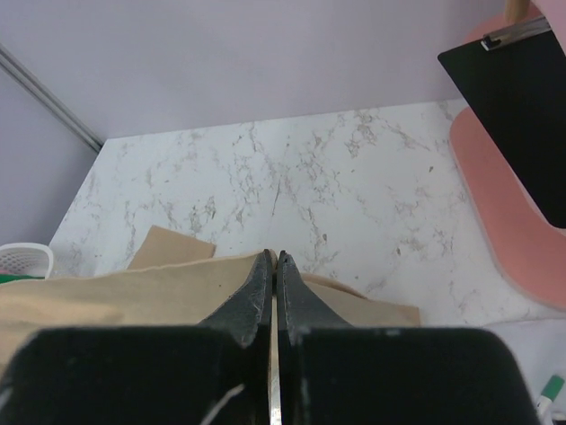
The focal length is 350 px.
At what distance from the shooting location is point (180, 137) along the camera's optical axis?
0.922 meters

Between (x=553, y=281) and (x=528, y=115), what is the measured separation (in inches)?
8.74

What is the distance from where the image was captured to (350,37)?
636mm

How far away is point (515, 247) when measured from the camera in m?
0.496

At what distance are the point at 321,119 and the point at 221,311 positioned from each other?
0.751 m

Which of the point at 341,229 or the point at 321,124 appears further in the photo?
the point at 321,124

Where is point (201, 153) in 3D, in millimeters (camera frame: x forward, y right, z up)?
(861, -200, 146)

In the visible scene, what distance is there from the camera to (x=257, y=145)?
81.3 cm

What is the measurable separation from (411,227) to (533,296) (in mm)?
193

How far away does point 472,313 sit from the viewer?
494mm

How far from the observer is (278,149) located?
2.573 ft

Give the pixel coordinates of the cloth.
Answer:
(130, 294)

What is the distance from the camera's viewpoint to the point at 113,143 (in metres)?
1.008

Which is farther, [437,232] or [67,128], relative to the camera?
[67,128]

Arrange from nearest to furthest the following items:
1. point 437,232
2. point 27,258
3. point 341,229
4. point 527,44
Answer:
point 527,44 < point 437,232 < point 341,229 < point 27,258

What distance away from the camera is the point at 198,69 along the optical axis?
75.5 centimetres

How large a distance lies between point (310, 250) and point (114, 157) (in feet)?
2.156

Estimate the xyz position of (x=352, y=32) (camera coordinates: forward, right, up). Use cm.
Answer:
(62.8, 12.5, 32.3)
